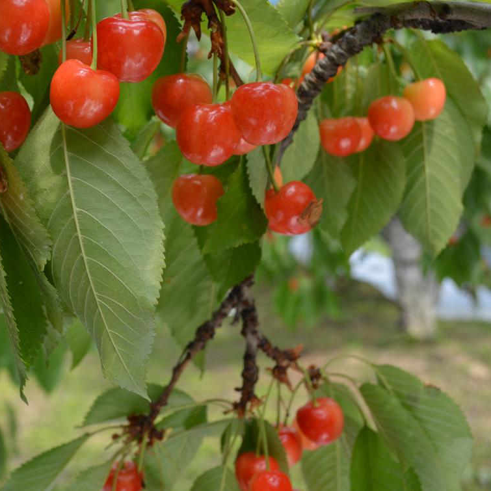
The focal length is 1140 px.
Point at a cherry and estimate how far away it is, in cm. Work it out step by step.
Position in the image: (129, 46)
Opposite edges: (97, 41), (162, 51)
Size in the image = sqrt((162 - 97)^2 + (51 - 41)^2) = 66 px
Actual size: about 2.2 cm
Depth = focal length * actual size / size in the image = 1140 * 2.2 / 66 = 38.0 cm
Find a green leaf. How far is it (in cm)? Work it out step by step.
Position in the image: (100, 237)
Opposite edges: (50, 112), (142, 392)
Size in the image = sqrt((142 - 50)^2 + (392 - 112)^2) = 295 px
Actual size: about 9.8 cm
Depth = focal length * actual size / size in the image = 1140 * 9.8 / 295 = 37.9 cm
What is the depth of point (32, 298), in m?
0.388
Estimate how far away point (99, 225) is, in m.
0.381
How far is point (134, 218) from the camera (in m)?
0.381
